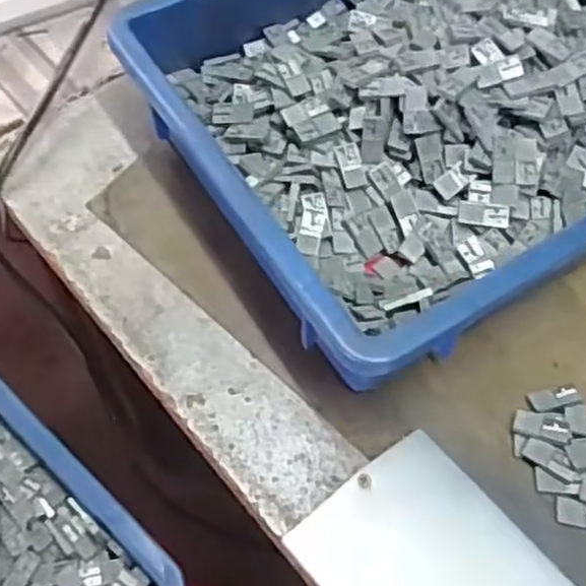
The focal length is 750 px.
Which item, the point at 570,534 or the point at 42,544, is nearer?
the point at 570,534

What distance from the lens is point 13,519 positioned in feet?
1.651

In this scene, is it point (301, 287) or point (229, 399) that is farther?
point (229, 399)

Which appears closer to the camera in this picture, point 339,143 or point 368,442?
point 368,442

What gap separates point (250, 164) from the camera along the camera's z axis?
1.558 ft

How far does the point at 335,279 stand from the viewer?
438 millimetres

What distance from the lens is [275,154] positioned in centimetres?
47.6

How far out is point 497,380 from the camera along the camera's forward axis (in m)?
0.436

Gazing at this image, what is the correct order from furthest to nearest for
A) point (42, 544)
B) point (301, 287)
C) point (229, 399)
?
point (42, 544)
point (229, 399)
point (301, 287)

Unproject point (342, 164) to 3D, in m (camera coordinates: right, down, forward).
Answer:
(0.031, -0.081, 0.466)

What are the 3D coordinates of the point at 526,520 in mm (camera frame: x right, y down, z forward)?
(120, 116, 392)

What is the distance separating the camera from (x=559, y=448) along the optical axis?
40.5 cm

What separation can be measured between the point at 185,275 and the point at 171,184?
0.240 ft

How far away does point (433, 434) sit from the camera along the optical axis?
0.415 meters

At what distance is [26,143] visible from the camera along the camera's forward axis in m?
0.520

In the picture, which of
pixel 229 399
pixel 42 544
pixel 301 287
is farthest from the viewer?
pixel 42 544

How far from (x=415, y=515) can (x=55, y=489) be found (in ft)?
0.875

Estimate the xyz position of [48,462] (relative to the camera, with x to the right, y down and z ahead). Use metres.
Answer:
(-0.167, 0.115, 0.519)

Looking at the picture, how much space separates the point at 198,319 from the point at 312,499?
0.127 metres

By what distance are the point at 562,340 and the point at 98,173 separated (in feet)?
1.049

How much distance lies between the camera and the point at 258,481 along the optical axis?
0.403 m

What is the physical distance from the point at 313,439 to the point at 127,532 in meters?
0.155

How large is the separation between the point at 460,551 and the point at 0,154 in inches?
15.22
